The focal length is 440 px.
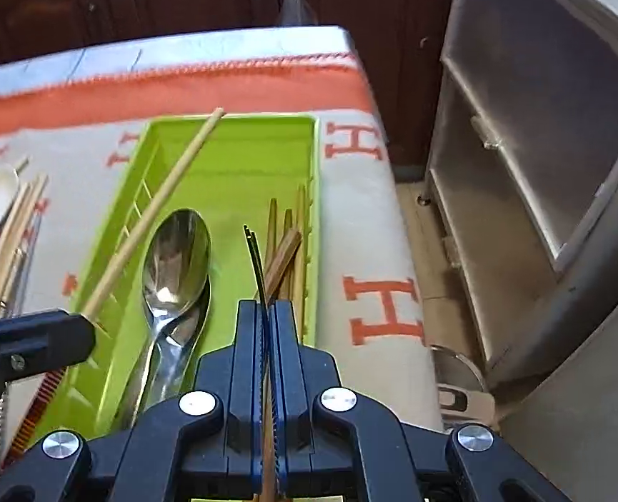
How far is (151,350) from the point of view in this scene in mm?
210

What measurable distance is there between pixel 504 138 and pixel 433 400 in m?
0.571

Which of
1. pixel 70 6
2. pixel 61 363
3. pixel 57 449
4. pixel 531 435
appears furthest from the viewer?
pixel 70 6

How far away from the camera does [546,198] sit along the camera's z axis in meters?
0.547

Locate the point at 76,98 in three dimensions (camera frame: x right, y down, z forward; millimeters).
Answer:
(-239, -155, 388)

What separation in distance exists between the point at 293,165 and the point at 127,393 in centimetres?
18.7

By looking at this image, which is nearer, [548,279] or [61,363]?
[61,363]

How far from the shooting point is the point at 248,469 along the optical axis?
7.0 centimetres

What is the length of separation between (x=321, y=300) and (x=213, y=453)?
0.174 m

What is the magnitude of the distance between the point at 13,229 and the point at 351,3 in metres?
0.815

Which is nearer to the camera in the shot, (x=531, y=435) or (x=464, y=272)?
(x=531, y=435)

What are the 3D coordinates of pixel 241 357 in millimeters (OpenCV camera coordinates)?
(-15, 25, 100)

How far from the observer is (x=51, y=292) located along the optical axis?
244mm

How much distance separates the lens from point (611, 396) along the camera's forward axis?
40.5cm

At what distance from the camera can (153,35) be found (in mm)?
837

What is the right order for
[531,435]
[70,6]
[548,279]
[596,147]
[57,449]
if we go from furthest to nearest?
[70,6] > [531,435] > [548,279] > [596,147] > [57,449]

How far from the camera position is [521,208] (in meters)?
0.634

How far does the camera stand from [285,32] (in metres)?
0.471

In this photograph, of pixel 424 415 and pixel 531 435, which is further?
pixel 531 435

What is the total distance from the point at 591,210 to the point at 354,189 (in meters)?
0.336

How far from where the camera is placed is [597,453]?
41.7 cm

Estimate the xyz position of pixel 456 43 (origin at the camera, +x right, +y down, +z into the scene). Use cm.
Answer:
(31.2, -41.1, 78.6)

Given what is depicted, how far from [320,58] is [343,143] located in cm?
14.6
